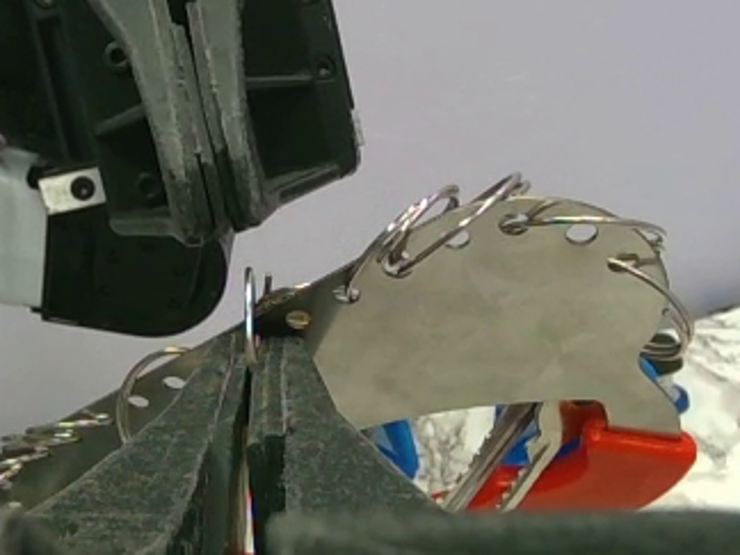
Estimate how far from the lens the spot at pixel (499, 366) is. (in meters)
Answer:
0.189 metres
Estimate how far from the lens the spot at pixel (161, 451) is. (in meters)
Answer:
0.093 metres
Based on this photo, what's the distance between the spot at pixel (421, 21) and the spot at pixel (405, 172)? (in meters)
Answer:
0.123 metres
Compare the depth of the spot at pixel (421, 21) and the spot at pixel (658, 151); which is closer to the camera?
Answer:
the spot at pixel (421, 21)
Give me the direct distance from the spot at pixel (421, 343) to the spot at pixel (161, 451). (in meters)
Answer:
0.099 metres
Tell me the distance from the viewpoint to the spot at pixel (421, 343). (in meters)
Answer:
0.186 metres
Depth estimate for the spot at pixel (405, 172), please. (in meters)
Answer:
0.746 metres
How long would a straight line from the spot at pixel (499, 366) to the spot at pixel (658, 151) be? (in meters)
Answer:
0.681 metres
